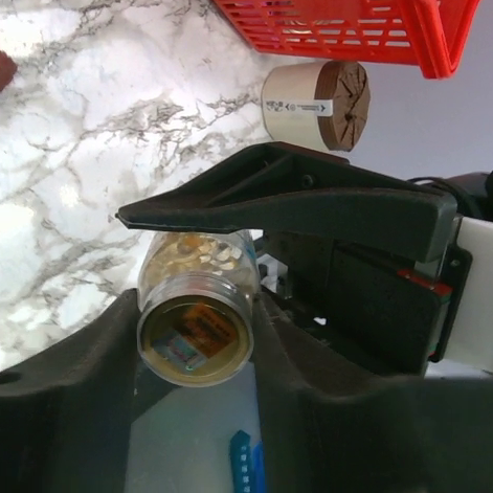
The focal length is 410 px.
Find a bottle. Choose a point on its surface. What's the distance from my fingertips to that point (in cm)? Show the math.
Where the fingertips would meet: at (197, 298), depth ≈ 14.9 cm
Bottle: at (199, 277), depth ≈ 13.6 cm
Forward = object depth - fingertip depth = 13.6 - 14.9 = -1.3 cm
Right of the fingertips ≈ 0.1 cm
Down from the fingertips ≈ -0.8 cm
Total distance = √(forward² + right² + down²) = √((-1.3)² + 0.1² + (-0.8)²) = 1.5 cm
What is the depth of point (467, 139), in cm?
59.1
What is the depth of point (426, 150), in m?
0.632
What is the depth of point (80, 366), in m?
0.080
